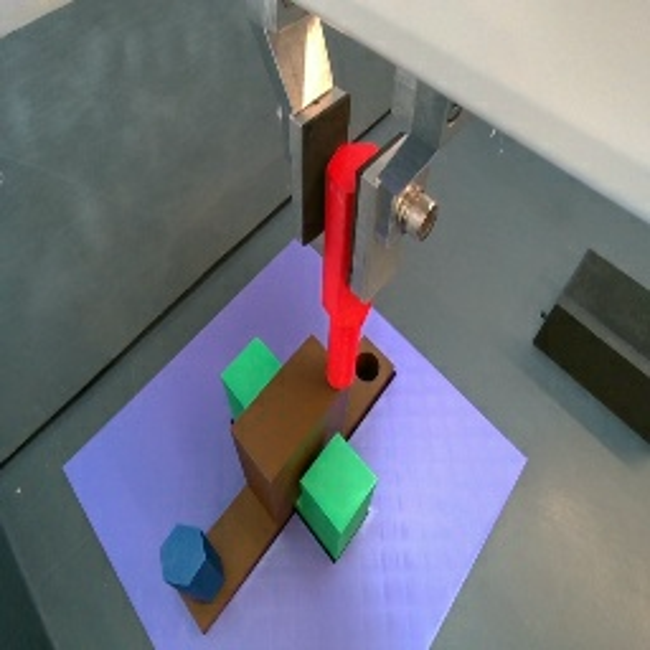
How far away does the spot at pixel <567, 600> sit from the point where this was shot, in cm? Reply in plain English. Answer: In camera coordinates, the spot at pixel <567, 600> has a depth of 28.6 centimetres.
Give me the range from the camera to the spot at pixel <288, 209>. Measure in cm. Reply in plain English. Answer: The range from the camera to the spot at pixel <288, 209> is 45.7 centimetres.
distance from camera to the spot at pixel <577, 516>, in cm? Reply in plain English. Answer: From the look of it, the spot at pixel <577, 516> is 31.2 centimetres from the camera.
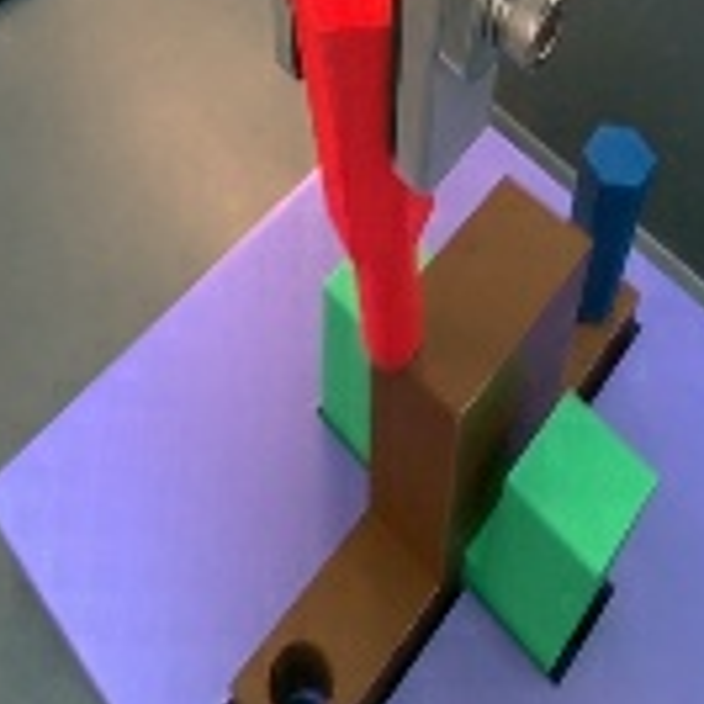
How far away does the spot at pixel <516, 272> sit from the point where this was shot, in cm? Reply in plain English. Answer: In camera coordinates, the spot at pixel <516, 272> has a depth of 22.7 centimetres.
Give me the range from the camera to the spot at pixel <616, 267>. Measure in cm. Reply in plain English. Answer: The range from the camera to the spot at pixel <616, 267> is 28.5 centimetres.
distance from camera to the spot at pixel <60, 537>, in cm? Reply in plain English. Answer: From the look of it, the spot at pixel <60, 537> is 27.2 centimetres from the camera.
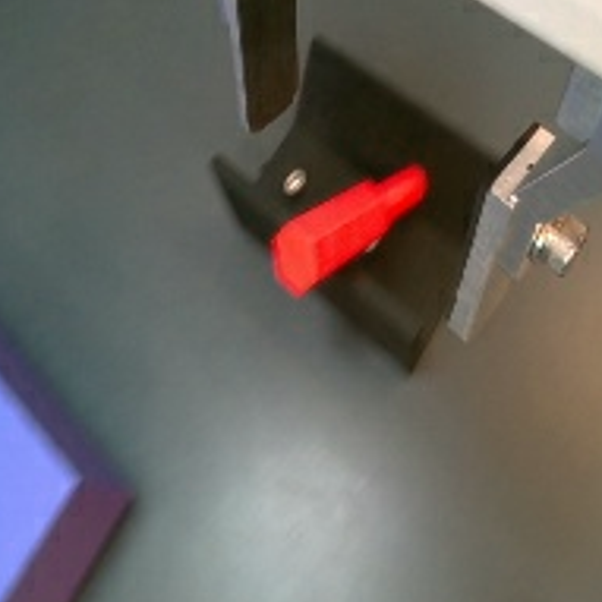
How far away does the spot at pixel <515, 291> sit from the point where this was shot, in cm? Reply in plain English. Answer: In camera coordinates, the spot at pixel <515, 291> has a depth of 25.2 centimetres.
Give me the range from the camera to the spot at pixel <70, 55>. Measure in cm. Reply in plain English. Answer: The range from the camera to the spot at pixel <70, 55> is 35.1 centimetres.
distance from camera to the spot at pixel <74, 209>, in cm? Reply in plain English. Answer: From the look of it, the spot at pixel <74, 209> is 31.4 centimetres from the camera.
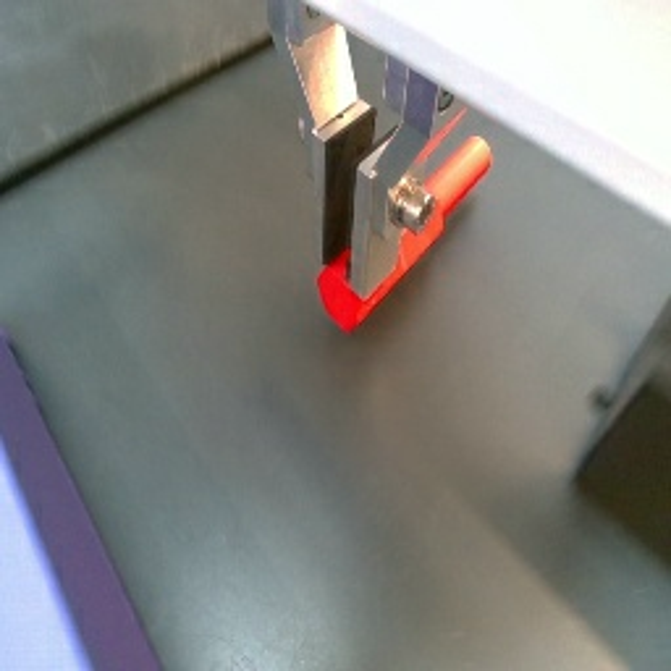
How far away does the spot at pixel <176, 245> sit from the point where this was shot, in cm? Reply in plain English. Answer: In camera coordinates, the spot at pixel <176, 245> has a depth of 19.8 centimetres.
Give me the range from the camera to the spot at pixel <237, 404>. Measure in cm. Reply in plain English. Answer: The range from the camera to the spot at pixel <237, 404> is 15.4 centimetres.
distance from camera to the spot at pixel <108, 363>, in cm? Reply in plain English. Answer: From the look of it, the spot at pixel <108, 363> is 16.5 centimetres from the camera.
